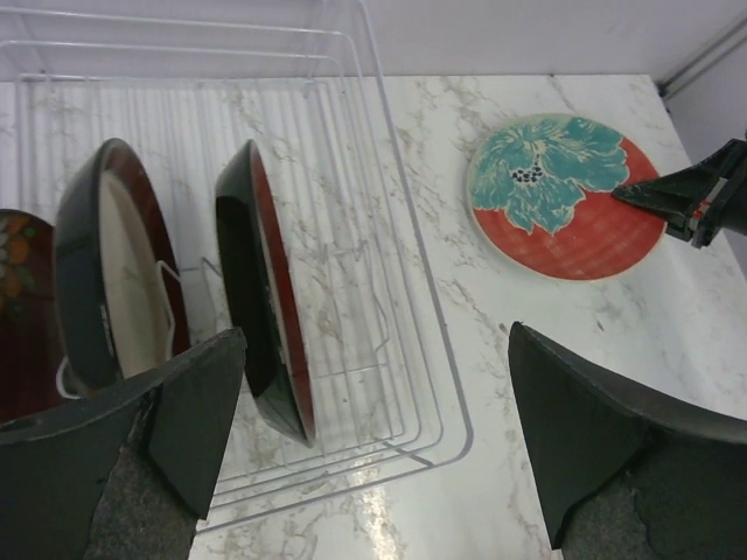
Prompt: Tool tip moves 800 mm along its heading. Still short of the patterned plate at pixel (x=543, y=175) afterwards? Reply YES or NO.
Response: NO

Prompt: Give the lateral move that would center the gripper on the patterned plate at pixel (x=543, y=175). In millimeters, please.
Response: 190 mm to the right.

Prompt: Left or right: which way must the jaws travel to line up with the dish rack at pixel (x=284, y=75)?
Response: Confirmed: left.

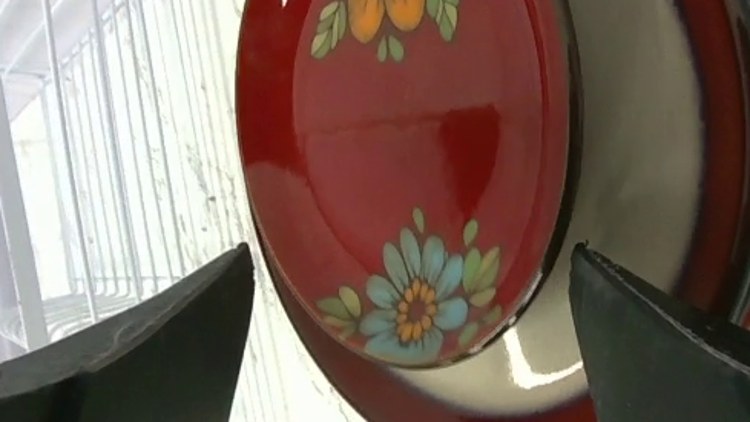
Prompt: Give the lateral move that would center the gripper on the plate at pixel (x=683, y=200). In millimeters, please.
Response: 62 mm to the right.

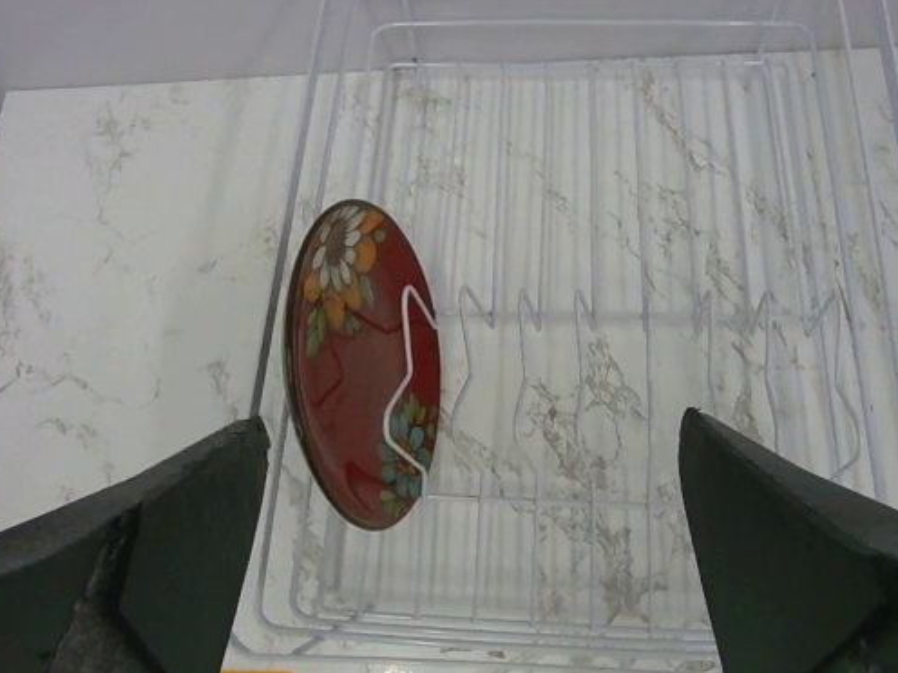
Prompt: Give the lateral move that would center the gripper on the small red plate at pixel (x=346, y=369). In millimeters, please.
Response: 61 mm to the left.

